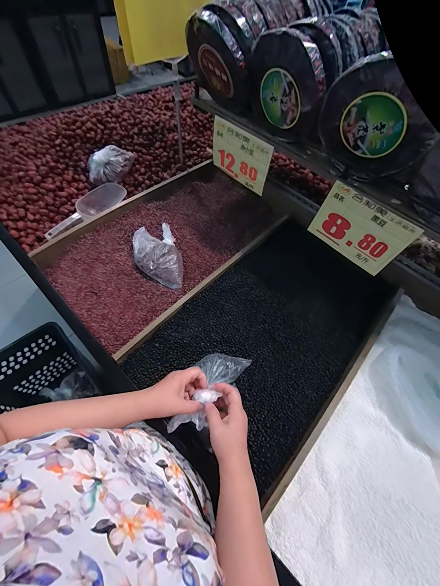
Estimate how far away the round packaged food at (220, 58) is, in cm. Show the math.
Endpoints: (190, 16), (245, 108)
True span ≈ 25.7 cm
Span in pixels = √((245 − 190)² + (108 − 16)²) = 107 px
Focal length ≈ 240 px
Depth = focal length × true span ÷ span in pixels = 240 × 25.7 ÷ 107 = 57.6 cm
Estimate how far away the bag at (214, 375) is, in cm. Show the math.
Endpoints: (223, 354), (170, 432)
True span ≈ 19.1 cm
Span in pixels = √((223 − 170)² + (432 − 354)²) = 94 px
Depth = focal length × true span ÷ span in pixels = 240 × 19.1 ÷ 94 = 48.8 cm
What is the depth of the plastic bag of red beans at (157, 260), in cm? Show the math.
Endpoints: (164, 222), (164, 285)
True span ≈ 18.8 cm
Span in pixels = 285 − 222 = 63 px
Depth = focal length × true span ÷ span in pixels = 240 × 18.8 ÷ 63 = 71.6 cm
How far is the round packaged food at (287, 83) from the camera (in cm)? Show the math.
Endpoints: (287, 27), (287, 140)
True span ≈ 25.1 cm
Span in pixels = 140 − 27 = 113 px
Depth = focal length × true span ÷ span in pixels = 240 × 25.1 ÷ 113 = 53.3 cm
